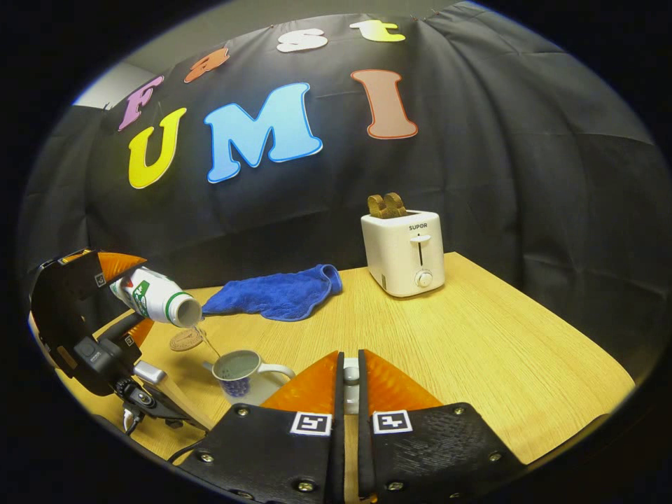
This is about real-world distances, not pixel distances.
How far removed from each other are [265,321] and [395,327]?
0.255 m

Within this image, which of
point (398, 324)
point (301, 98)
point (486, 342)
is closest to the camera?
point (486, 342)

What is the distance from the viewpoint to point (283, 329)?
378 millimetres

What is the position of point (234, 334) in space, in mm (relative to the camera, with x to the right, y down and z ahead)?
(-195, 177, 369)

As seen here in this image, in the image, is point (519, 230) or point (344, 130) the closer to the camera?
point (519, 230)

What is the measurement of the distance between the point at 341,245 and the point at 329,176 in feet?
0.767

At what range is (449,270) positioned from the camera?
1.586ft

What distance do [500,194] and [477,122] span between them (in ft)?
0.827

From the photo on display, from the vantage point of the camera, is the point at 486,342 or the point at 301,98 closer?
the point at 486,342

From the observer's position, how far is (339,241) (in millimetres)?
660

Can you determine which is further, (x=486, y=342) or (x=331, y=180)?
(x=331, y=180)

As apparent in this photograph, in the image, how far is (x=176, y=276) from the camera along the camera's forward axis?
0.692 metres

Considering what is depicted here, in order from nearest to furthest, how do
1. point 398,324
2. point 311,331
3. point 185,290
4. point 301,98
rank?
point 398,324 < point 311,331 < point 301,98 < point 185,290

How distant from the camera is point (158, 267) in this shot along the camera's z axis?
0.678 m

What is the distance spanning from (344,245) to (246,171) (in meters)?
0.399

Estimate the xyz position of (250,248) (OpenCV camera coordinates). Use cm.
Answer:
(-26.7, -1.2, 66.8)

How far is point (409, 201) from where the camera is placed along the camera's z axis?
2.063 feet

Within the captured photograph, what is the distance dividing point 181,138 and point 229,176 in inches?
12.47

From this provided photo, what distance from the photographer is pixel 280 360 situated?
0.928ft

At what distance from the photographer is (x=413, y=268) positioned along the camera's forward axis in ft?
1.276

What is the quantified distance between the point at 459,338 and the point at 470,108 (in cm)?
68.2

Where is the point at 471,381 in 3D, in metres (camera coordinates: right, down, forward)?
(0.140, 0.153, 0.163)

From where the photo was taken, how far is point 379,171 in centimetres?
60.7
